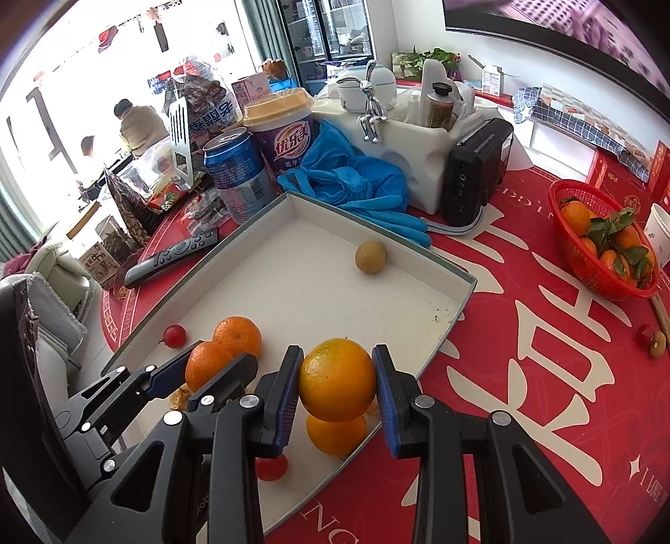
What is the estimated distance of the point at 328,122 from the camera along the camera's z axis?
23.3cm

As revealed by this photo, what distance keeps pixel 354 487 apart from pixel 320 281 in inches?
6.53

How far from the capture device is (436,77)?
158mm

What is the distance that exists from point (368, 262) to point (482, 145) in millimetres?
151

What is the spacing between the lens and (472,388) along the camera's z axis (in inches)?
6.01

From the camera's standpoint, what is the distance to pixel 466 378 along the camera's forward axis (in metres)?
0.16

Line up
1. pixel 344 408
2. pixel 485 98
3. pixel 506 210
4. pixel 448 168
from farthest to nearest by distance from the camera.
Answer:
1. pixel 485 98
2. pixel 506 210
3. pixel 448 168
4. pixel 344 408

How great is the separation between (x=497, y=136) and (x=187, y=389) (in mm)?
362

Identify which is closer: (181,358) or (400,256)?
(181,358)

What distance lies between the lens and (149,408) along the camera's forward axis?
0.17 m

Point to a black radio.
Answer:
[478,167]

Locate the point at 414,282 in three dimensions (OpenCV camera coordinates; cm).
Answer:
(6.4, -0.3, 20.8)

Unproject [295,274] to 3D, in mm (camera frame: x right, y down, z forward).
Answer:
(-39, -11, 235)

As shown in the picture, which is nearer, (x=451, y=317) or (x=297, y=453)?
(x=297, y=453)

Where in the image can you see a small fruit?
(646, 339)

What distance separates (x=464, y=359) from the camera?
0.17 meters

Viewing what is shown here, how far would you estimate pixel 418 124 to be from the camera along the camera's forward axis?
0.19 metres

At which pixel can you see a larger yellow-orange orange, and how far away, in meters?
(337, 378), 0.094 meters

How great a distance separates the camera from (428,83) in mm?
162

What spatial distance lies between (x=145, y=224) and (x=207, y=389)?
41.5cm
